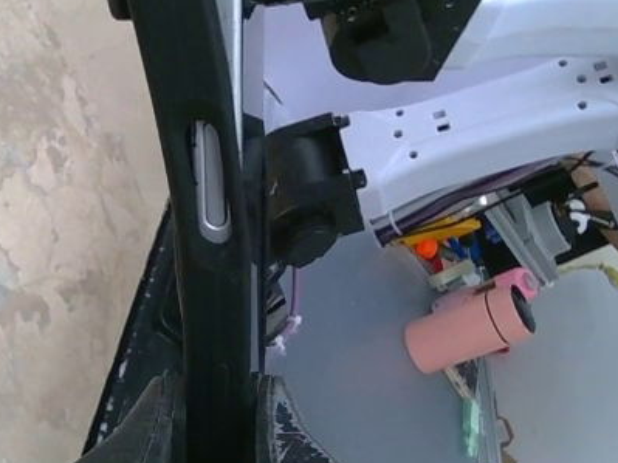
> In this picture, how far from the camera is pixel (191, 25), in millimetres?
92 mm.
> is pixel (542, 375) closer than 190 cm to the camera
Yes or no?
No.
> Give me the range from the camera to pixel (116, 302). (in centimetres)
44.6 cm.
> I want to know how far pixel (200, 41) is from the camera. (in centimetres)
9.3 cm.
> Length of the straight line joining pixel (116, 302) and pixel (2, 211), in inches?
3.8 in.
